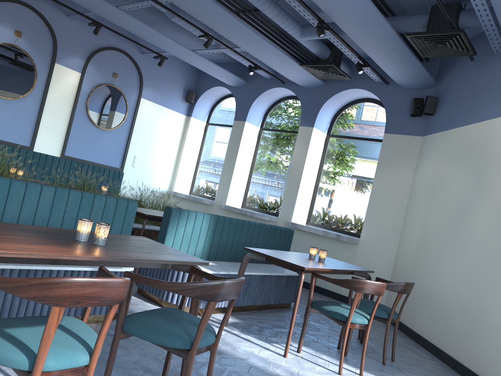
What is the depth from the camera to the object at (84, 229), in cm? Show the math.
Opposite edges: (86, 218), (81, 241)
Physical span parallel to the image plane ≈ 12.8 cm
Span in the image = √((86 − 81)² + (241 − 218)²) = 24 px
Focal length ≈ 430 px
Distance = focal length × physical span ÷ span in the image = 430 × 12.8 ÷ 24 = 229.3 cm
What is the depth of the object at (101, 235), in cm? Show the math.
Opposite edges: (103, 222), (98, 244)
Physical span parallel to the image plane ≈ 13.1 cm
Span in the image = √((103 − 98)² + (244 − 222)²) = 23 px
Distance = focal length × physical span ÷ span in the image = 430 × 13.1 ÷ 23 = 244.9 cm
